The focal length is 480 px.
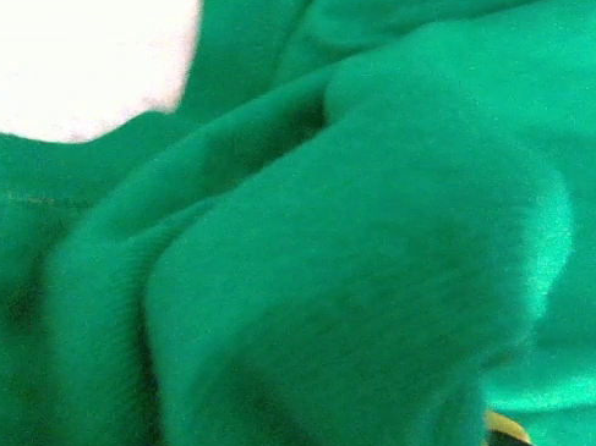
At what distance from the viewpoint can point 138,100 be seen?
13.5 centimetres

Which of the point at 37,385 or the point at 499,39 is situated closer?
the point at 37,385

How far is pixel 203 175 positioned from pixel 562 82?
0.421 ft

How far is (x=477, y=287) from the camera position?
0.065m

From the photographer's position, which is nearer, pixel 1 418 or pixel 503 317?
pixel 503 317

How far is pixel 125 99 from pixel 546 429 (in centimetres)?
18.8

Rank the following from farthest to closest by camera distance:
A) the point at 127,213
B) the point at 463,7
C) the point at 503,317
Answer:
the point at 463,7 > the point at 127,213 > the point at 503,317

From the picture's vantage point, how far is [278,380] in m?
0.069

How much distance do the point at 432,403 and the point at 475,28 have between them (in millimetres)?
128

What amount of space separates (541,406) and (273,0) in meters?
0.168

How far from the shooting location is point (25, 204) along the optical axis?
0.121 m

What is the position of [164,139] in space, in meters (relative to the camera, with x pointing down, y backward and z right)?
(-0.024, -0.137, -0.038)

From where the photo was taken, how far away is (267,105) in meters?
0.132

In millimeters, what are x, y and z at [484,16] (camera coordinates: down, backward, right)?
(-68, -152, 61)

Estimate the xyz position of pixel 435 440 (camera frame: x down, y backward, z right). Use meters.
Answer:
(0.028, -0.062, 0.018)

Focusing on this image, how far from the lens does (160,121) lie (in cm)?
13.7

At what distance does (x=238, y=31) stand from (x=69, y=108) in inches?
2.04

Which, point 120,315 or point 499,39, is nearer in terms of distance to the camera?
point 120,315

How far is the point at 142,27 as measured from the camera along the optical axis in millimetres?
132

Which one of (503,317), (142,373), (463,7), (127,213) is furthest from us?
(463,7)

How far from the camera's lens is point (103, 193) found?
13.3 centimetres

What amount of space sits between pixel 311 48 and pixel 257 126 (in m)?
0.031

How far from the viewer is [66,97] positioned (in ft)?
0.428
